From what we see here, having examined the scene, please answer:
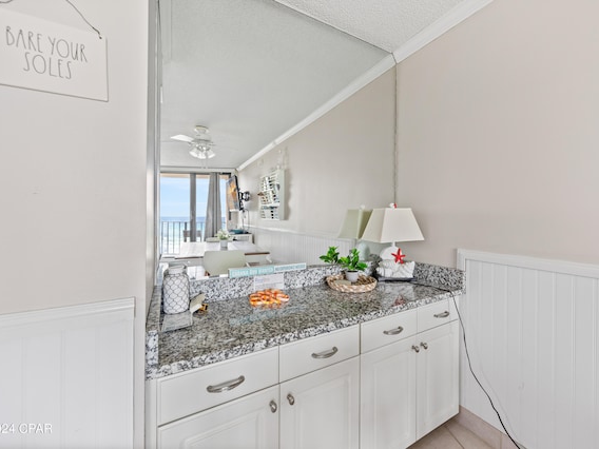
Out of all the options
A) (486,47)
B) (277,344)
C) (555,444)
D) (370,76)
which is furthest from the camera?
(370,76)

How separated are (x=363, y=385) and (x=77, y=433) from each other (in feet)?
3.15

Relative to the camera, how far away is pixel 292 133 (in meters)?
1.78

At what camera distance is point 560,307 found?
1.17 metres

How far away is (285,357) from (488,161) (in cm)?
144

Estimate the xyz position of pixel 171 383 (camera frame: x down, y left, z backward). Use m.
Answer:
(0.46, 0.37, -0.82)

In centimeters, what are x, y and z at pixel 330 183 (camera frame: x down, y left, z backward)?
(-28, -22, -188)

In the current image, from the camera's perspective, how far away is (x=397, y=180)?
6.66 feet

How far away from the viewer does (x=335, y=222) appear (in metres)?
1.86

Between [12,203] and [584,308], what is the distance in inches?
77.0

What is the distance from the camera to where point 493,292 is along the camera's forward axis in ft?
4.67

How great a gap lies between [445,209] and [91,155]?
5.69 ft

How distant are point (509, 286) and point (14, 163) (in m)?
1.92

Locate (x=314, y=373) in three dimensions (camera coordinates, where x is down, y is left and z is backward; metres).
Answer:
(0.57, -0.06, -1.06)

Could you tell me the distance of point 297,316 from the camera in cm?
115

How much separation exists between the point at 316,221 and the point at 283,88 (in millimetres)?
860

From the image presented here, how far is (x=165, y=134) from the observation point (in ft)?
4.30

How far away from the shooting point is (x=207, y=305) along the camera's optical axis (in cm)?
130

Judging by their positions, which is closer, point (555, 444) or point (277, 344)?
point (277, 344)

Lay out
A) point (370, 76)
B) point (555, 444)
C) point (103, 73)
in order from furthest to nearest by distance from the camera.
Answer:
1. point (370, 76)
2. point (555, 444)
3. point (103, 73)

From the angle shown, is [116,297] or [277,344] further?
[277,344]

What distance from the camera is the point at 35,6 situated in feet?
2.29

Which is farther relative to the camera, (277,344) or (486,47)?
(486,47)
